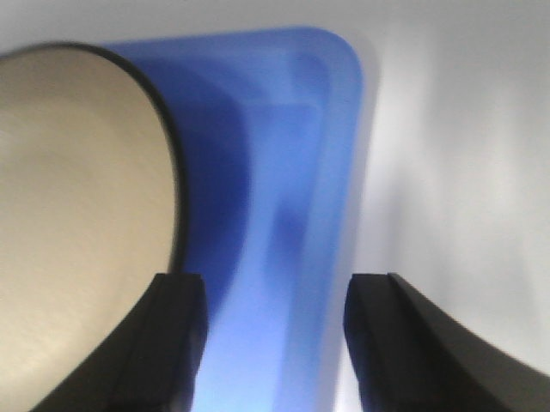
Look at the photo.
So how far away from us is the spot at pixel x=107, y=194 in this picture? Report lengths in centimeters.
~21.4 cm

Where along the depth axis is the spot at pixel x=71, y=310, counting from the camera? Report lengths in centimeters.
~20.8 cm

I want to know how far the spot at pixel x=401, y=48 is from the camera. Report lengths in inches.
~9.0 in

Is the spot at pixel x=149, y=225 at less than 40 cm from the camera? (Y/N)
Y

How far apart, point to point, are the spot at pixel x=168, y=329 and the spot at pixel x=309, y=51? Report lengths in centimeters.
~16.9 cm

